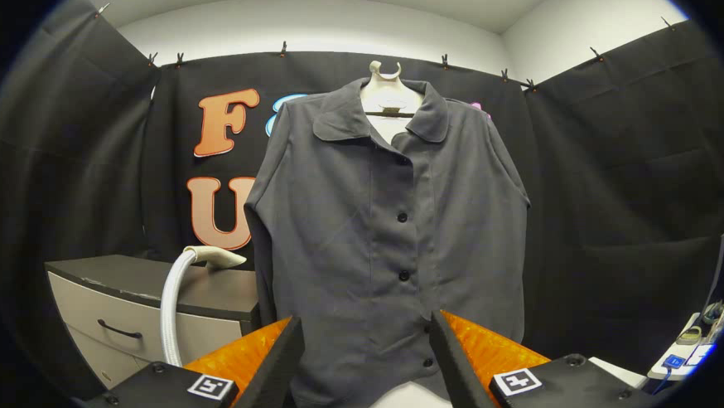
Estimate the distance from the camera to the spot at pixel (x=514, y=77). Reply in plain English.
About 131.8 cm from the camera.
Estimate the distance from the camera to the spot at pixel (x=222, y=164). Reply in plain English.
About 98.3 cm from the camera.
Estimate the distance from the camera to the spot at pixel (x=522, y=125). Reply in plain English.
About 118.5 cm from the camera.
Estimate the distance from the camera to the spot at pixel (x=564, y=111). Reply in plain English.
About 103.8 cm from the camera.
